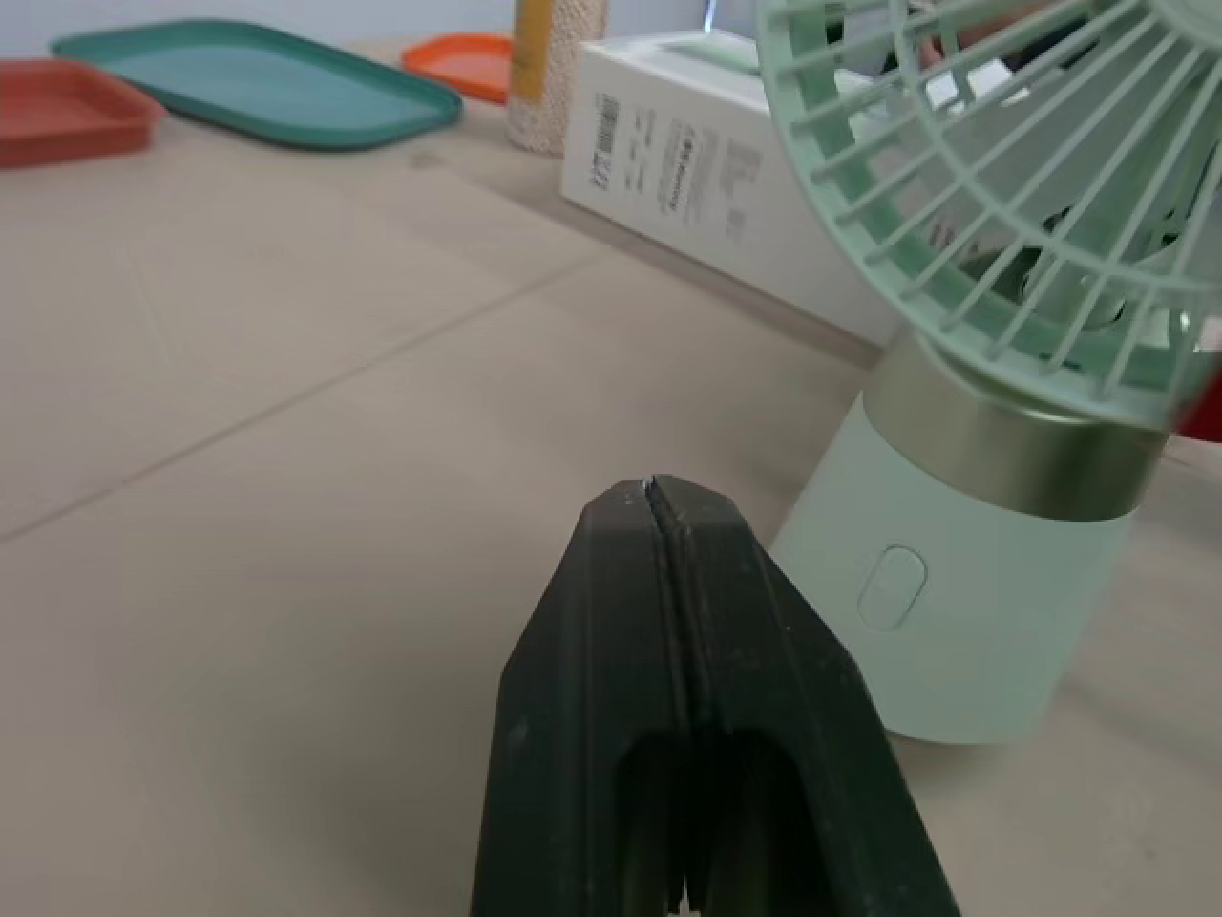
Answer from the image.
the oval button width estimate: 1cm
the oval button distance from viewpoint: 18cm
